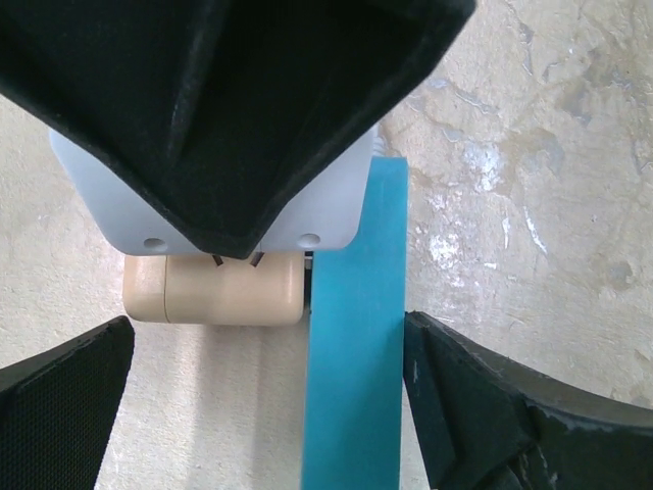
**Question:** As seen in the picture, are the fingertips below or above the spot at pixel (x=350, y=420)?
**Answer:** above

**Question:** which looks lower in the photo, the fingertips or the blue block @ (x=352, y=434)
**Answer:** the blue block @ (x=352, y=434)

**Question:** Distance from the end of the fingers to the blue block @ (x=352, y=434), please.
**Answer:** 4.4 cm

